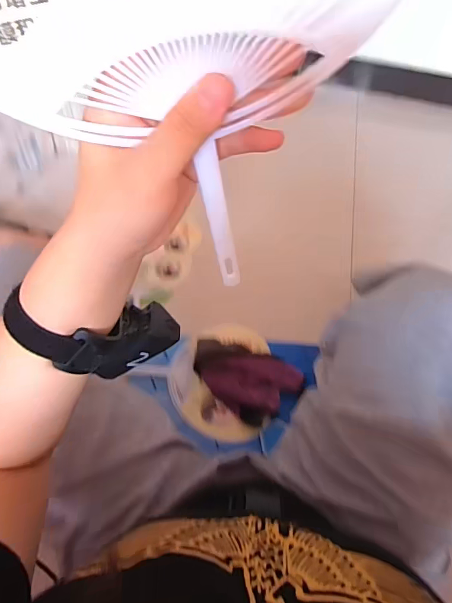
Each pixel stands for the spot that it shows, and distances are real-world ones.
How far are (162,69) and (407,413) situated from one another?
339 millimetres

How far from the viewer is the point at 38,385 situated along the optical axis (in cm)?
28.4

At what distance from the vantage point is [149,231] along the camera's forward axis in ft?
0.688

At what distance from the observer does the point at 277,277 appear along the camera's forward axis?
1.072m

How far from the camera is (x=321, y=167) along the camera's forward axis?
967 millimetres

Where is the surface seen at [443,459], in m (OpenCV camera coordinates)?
(0.196, 0.142, 0.360)

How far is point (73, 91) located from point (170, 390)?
625mm

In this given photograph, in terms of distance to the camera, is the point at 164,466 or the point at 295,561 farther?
the point at 164,466

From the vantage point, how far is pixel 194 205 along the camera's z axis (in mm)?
1020

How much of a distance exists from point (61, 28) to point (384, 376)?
0.358 meters

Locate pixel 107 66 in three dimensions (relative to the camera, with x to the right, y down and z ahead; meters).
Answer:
(-0.049, -0.098, 0.167)

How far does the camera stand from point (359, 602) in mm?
228

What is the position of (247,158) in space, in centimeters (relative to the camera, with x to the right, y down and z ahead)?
(5.3, -34.9, 97.2)

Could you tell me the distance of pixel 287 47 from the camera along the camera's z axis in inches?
6.73

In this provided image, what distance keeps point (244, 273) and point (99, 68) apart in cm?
91.4

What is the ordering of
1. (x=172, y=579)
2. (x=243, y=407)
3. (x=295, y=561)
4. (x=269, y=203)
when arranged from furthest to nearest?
(x=269, y=203)
(x=243, y=407)
(x=172, y=579)
(x=295, y=561)

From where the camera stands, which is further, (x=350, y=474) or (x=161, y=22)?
(x=350, y=474)

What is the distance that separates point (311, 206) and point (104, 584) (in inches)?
34.39

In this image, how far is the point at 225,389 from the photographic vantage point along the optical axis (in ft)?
2.387

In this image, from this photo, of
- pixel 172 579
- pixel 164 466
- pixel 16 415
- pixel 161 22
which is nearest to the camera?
pixel 161 22

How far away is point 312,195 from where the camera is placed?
997 mm

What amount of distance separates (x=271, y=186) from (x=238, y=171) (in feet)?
0.305

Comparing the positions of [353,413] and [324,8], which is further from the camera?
[353,413]
